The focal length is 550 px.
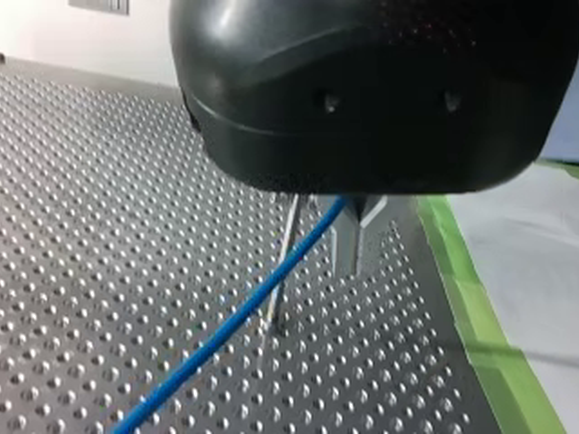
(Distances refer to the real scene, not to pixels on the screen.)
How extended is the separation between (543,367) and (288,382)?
21.0cm

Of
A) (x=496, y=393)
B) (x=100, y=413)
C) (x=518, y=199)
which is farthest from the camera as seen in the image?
(x=518, y=199)

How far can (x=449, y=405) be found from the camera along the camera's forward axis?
370mm

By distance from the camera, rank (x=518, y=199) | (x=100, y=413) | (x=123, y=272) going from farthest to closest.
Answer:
(x=518, y=199) → (x=123, y=272) → (x=100, y=413)

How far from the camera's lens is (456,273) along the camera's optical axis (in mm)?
511

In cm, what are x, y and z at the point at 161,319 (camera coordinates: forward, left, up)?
(38.9, 8.9, -7.2)

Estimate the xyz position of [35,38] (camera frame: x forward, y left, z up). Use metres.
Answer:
(1.141, 0.507, 0.356)

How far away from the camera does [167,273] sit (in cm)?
43.3

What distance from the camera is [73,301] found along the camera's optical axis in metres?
0.39

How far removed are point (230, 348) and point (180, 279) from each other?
7.9 cm

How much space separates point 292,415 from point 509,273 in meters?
0.30

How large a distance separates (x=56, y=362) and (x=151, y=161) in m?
0.28

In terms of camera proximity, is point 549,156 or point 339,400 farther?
point 549,156

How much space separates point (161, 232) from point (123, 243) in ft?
0.11

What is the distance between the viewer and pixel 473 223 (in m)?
0.61

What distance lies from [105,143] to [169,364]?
31.9cm

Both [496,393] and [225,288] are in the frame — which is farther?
[225,288]

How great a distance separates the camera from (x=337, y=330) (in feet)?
1.35

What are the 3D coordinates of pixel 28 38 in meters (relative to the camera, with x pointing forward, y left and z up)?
(1.140, 0.521, 0.355)

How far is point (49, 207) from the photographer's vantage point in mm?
480

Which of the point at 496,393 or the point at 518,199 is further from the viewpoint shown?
the point at 518,199

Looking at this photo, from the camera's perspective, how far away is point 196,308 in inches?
15.95

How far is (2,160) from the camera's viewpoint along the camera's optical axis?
0.53 metres
